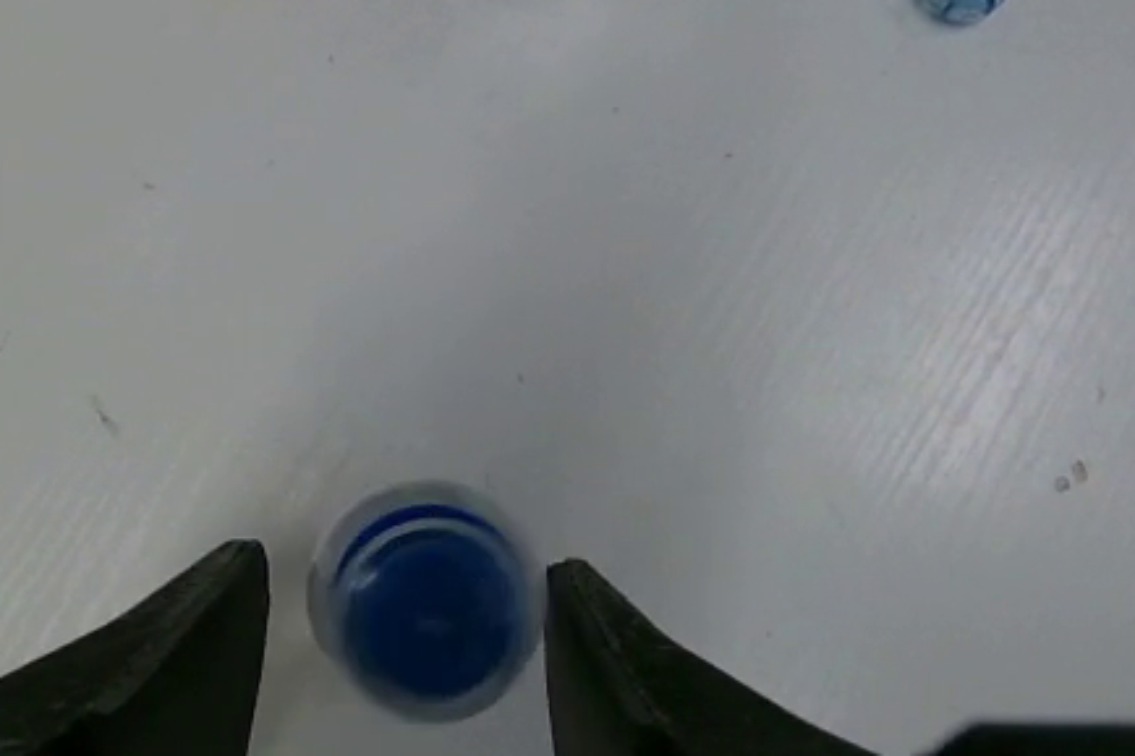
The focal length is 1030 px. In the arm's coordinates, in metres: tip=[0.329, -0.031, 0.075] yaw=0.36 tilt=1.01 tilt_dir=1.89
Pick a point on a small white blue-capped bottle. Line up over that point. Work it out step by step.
Small white blue-capped bottle: pixel (424, 605)
Going straight down, the gripper lands at: (400, 576)
Error right in the picture ≈ 0.003 m
Error up in the picture ≈ -0.004 m
Picture right, in the arm's axes = (cos(yaw), sin(yaw)) = (cos(0.36), sin(0.36)) = (0.936, 0.352)
Picture up, in the arm's axes = (-sin(yaw), cos(yaw)) = (-0.352, 0.936)
Move = error right × picture right + error up × picture up = 0.003 × (0.936, 0.352) + (-0.004) × (-0.352, 0.936) = (0.004, -0.003) m
Target = tip + move = (0.329, -0.031) + (0.004, -0.003) = (0.333, -0.034) m
Distance to move = √(0.004² + (-0.003)²) = 0.005 m
Lined up before moving (within 0.02 m)? 0.005 < 0.02, so yes
